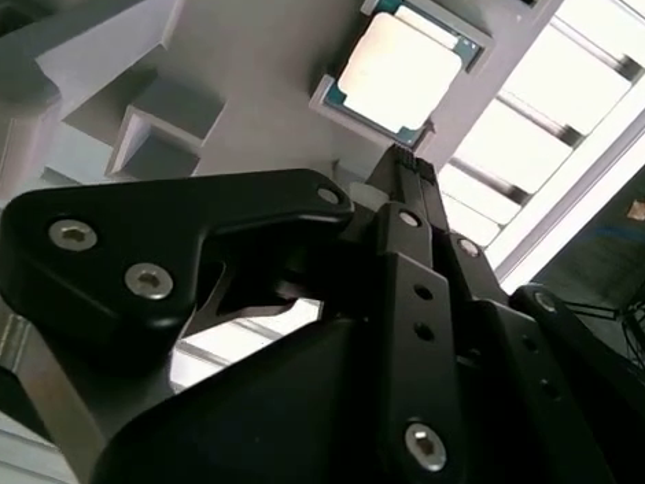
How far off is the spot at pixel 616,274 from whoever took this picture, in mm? 1357
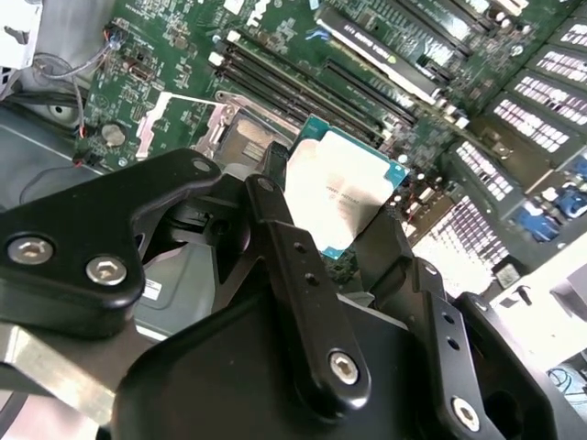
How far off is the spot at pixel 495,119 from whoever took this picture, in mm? 277
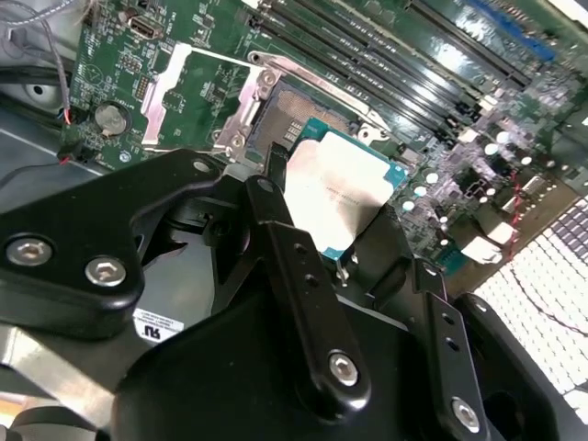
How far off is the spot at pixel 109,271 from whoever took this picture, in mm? 65
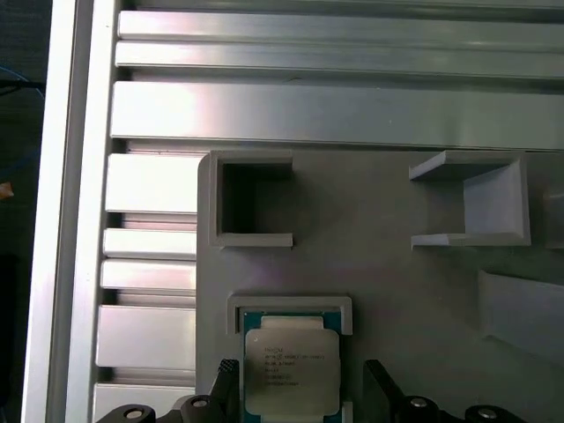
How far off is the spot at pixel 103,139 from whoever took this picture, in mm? 185
